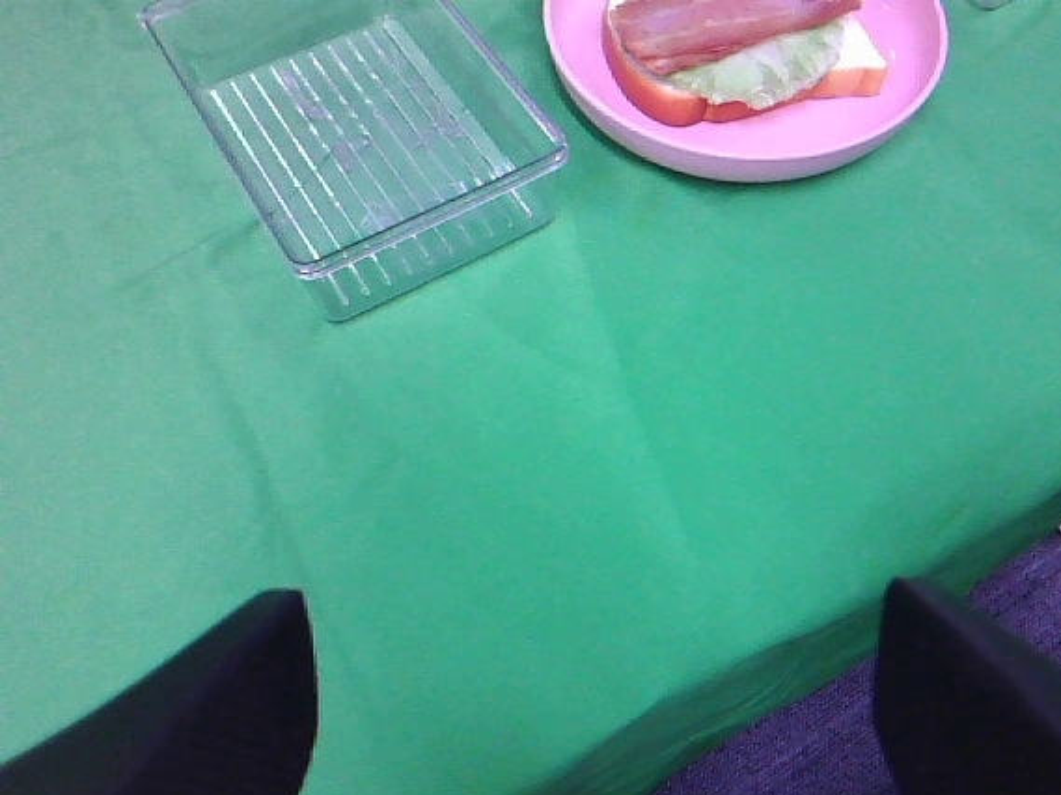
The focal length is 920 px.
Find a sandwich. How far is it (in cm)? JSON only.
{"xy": [690, 60], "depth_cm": 46.7}
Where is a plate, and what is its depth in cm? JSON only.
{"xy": [806, 139], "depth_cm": 47.8}
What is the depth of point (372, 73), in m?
0.50
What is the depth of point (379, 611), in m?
0.36
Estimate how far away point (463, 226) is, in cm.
41.5
